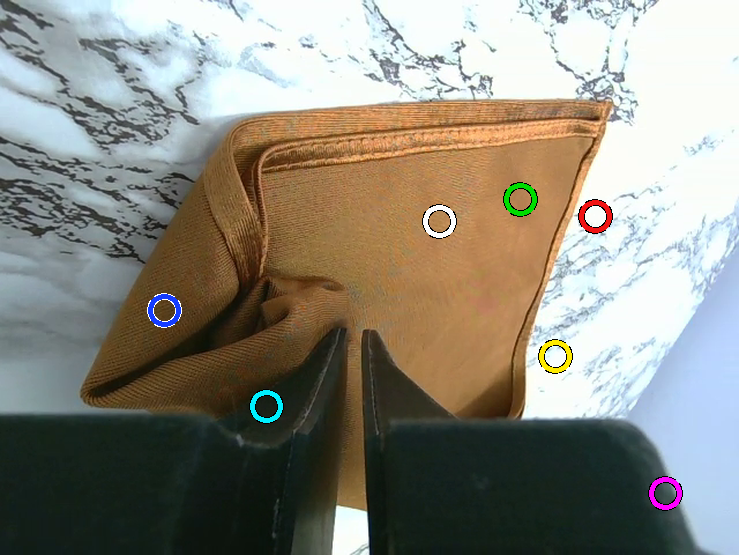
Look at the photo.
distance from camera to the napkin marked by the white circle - 16.2 cm
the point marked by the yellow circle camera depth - 33.1 cm
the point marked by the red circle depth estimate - 25.4 cm
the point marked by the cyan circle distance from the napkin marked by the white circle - 10.0 cm
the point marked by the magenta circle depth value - 3.0 cm
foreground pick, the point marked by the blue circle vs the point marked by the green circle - the point marked by the blue circle
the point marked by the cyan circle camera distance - 8.5 cm
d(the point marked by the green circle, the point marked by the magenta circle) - 17.3 cm
